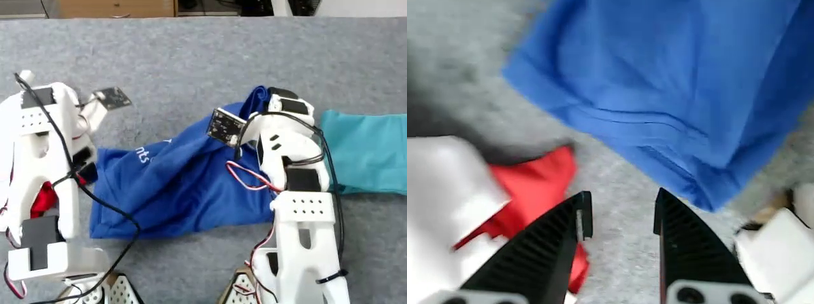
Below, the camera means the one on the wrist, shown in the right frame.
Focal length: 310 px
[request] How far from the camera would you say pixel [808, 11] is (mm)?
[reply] about 173mm
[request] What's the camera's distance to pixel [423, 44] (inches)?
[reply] about 6.6in
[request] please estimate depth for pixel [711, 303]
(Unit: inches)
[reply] about 2.8in
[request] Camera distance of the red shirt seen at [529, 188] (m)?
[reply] about 0.195m
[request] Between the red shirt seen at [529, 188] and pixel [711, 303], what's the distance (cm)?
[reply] about 14.4cm
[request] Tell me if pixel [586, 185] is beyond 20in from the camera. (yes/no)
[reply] no
